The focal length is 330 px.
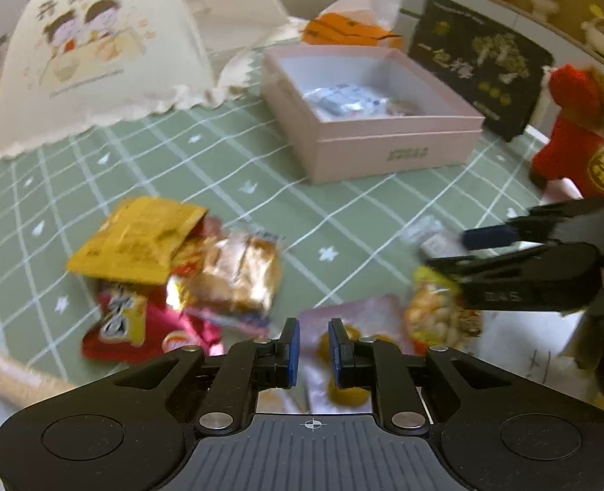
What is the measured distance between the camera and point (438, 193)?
309 mm

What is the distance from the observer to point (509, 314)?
0.227 metres

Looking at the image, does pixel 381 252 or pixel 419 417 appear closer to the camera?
pixel 419 417

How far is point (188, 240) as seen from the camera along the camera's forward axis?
244mm

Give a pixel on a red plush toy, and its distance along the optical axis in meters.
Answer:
(577, 133), 0.274 meters

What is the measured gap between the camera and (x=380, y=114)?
0.380 metres

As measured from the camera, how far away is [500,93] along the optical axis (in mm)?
376

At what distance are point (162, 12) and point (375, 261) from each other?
1.375 feet

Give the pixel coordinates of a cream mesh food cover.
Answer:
(106, 55)

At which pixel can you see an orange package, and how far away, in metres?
[346,31], 0.447 metres

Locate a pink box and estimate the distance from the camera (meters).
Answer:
(367, 151), 0.284 meters

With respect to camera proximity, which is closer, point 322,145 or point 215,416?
point 215,416

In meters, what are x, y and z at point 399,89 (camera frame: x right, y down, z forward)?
(0.141, -0.227, 0.423)

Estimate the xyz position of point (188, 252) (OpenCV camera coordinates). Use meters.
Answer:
(-0.085, 0.005, 0.236)

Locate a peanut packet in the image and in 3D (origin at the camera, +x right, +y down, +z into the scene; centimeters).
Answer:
(437, 312), at (8.8, 4.4, 19.8)

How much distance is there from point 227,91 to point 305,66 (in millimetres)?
108

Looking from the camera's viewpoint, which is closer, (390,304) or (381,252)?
(390,304)

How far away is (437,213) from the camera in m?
0.290

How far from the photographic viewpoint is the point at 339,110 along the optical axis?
369 mm

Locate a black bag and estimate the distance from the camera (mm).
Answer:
(481, 59), 378 mm

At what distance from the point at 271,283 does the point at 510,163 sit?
14.21 inches

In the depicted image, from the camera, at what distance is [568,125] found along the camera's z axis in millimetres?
283
